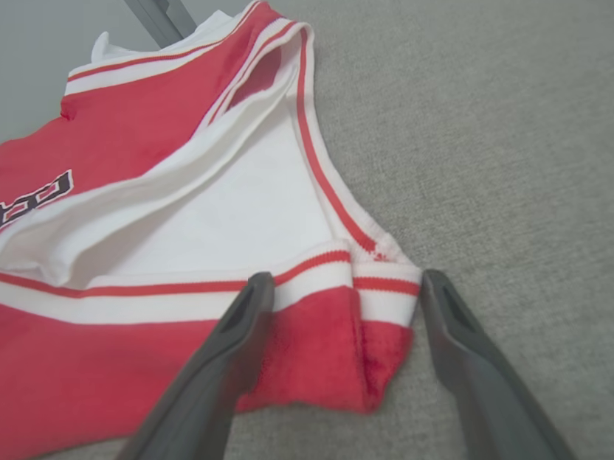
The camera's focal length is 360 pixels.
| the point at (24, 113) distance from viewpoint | 687 mm |
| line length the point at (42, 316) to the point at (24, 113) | 739 mm |
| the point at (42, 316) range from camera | 131 mm |
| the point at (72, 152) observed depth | 216 mm |
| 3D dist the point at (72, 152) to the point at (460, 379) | 231 mm |
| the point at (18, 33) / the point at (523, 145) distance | 749 mm |
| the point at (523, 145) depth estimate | 103 mm |
